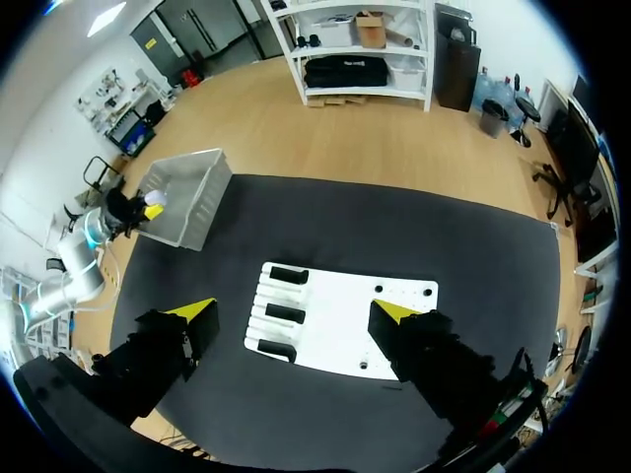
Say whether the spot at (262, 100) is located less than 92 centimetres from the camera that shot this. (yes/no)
No
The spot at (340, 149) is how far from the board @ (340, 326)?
Approximately 135 centimetres
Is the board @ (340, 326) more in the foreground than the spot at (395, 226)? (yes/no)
Yes
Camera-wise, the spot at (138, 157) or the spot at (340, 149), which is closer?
The spot at (340, 149)
